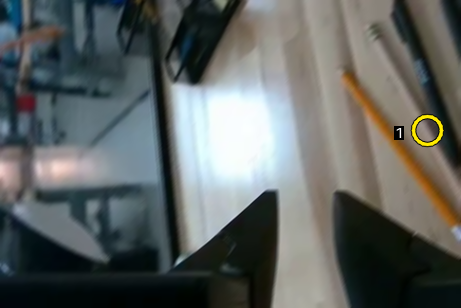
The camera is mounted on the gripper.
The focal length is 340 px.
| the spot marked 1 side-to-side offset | 3.8 inches to the right |
